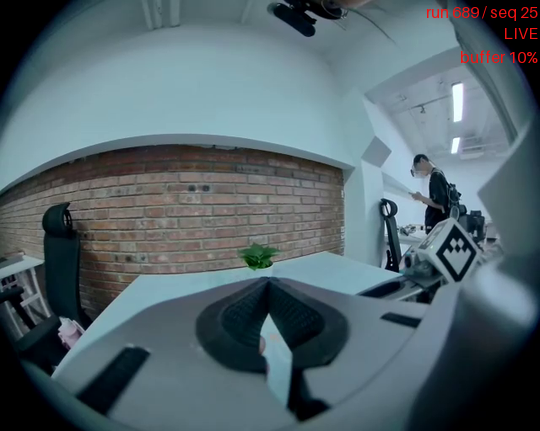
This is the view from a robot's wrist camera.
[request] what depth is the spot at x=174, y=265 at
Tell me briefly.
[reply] I'd say 54.2 cm.
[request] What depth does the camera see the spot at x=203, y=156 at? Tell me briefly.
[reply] That's 59.9 cm.
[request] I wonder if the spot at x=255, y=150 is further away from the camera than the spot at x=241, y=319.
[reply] yes
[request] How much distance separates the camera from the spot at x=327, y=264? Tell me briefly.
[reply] Estimated at 68.8 cm.
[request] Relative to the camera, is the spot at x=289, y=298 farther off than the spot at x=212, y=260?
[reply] no
